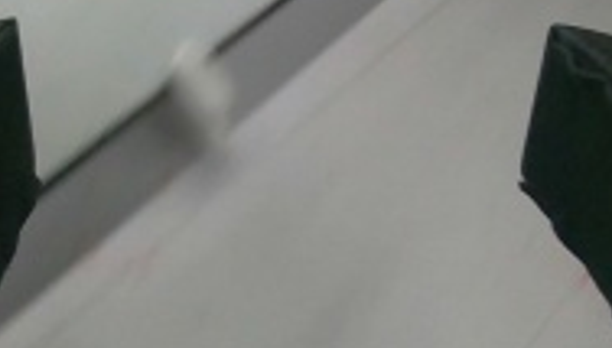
Query: Which object, the point at (17, 209) or the point at (47, 56), has more distance to the camera?
a: the point at (17, 209)
b: the point at (47, 56)
Result: b
Query: How long would a straight line from the point at (144, 167) to the point at (24, 307) be?
a: 118 mm
b: 12 mm
c: 55 mm
d: 26 mm
Result: c
Query: i need the depth for the point at (209, 255)
a: 114 mm
b: 205 mm
Result: b
Query: how far apart the point at (17, 209) and the point at (47, 56)
a: 89 mm
b: 176 mm
c: 247 mm
d: 125 mm
Result: a
